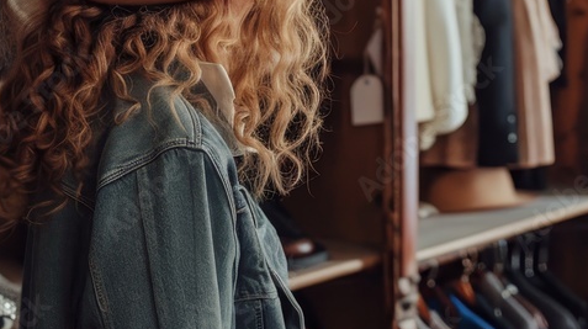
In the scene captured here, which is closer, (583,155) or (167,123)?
(167,123)

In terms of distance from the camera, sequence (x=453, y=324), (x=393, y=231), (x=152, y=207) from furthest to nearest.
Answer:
(x=453, y=324), (x=393, y=231), (x=152, y=207)

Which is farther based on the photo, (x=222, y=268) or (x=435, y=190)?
(x=435, y=190)

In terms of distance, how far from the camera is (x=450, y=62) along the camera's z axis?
191cm

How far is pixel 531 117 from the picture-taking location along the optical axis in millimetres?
2125

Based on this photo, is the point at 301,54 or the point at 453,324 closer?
the point at 301,54

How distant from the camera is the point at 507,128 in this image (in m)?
2.08

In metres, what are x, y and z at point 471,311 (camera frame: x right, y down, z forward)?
(0.37, 0.30, 2.12)

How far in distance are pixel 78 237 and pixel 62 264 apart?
3 centimetres

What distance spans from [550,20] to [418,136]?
0.49m

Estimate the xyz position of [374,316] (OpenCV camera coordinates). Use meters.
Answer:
(0.14, 0.27, 1.84)

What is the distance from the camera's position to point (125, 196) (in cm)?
102

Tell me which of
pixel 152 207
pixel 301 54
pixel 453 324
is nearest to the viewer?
pixel 152 207

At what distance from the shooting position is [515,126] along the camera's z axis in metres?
2.10

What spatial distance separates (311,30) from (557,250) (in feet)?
4.49

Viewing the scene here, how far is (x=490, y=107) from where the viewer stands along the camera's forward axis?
2.09 m

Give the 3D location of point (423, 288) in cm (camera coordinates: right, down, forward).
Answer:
(28, 27, 221)

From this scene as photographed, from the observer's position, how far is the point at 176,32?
3.58ft

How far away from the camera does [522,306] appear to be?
2.15m

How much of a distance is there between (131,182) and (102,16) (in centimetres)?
21

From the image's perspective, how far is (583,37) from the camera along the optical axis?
230 cm

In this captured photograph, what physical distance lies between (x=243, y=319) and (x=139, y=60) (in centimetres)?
30
